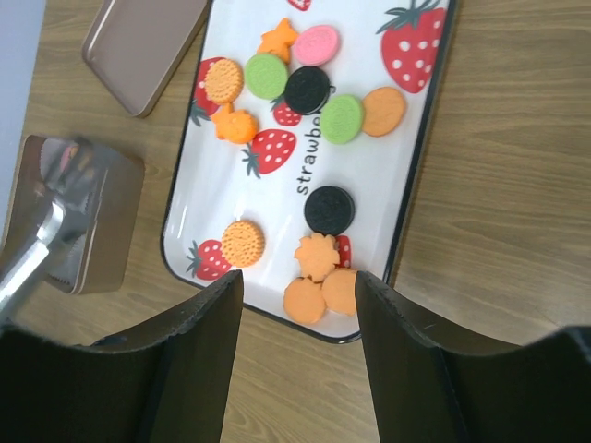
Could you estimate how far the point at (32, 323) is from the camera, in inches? It's 22.5 in away.
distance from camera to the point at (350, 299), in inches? It's roughly 11.9 in from the lens.
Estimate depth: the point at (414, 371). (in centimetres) It's roughly 7.6 cm from the lens.
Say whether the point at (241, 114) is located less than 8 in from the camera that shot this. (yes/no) No
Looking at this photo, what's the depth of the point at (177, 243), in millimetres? Maybe 416 mm.
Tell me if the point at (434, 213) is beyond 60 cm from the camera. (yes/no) No
